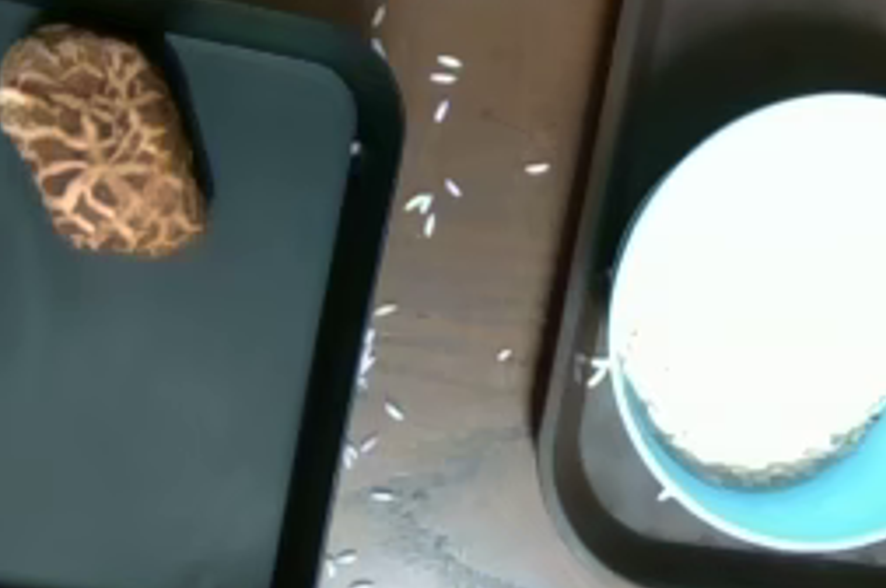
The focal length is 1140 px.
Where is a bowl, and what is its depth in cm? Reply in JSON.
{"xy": [838, 211], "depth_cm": 32.0}
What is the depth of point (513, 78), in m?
0.321
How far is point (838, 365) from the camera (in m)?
0.330
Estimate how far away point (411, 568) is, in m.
0.331
